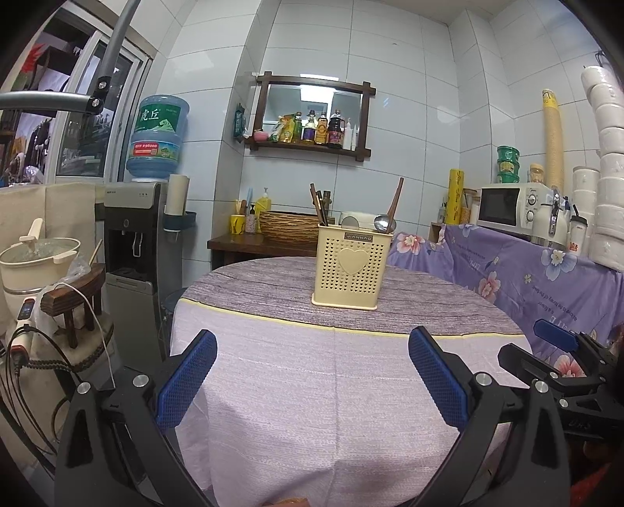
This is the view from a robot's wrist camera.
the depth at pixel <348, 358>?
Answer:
around 29.9 cm
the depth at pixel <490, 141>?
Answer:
around 101.4 cm
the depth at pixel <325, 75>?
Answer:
around 124.6 cm
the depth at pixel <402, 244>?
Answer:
around 105.6 cm
